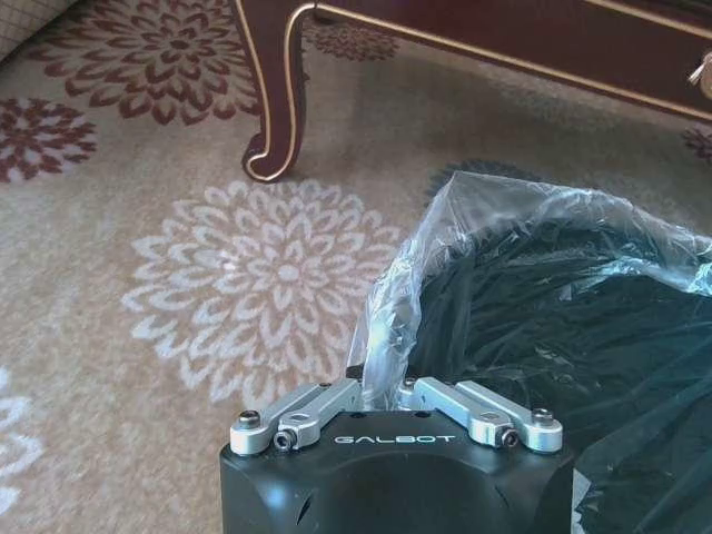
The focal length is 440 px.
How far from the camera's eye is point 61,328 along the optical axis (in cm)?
54.8

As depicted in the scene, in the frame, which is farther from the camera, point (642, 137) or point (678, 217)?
point (642, 137)

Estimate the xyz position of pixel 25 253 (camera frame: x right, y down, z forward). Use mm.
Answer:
(-457, -29, 598)

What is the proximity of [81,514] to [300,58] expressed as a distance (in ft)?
2.014

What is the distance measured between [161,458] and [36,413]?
14.9cm

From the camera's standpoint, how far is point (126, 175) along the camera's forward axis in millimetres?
722

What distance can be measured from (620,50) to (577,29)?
6.6cm

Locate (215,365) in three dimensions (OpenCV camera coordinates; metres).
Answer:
(-0.183, 0.118, 0.564)

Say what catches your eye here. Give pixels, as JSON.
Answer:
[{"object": "plastic liner", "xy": [467, 238]}]

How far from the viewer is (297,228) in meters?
0.735

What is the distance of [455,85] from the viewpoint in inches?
45.62

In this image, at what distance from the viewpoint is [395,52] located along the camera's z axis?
3.909ft

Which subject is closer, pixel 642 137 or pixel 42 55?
pixel 42 55

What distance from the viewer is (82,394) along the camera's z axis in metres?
0.508

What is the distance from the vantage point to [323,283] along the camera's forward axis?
2.228 feet

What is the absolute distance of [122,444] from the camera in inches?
19.16

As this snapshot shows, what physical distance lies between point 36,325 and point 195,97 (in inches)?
21.62

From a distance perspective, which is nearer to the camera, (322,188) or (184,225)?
(184,225)
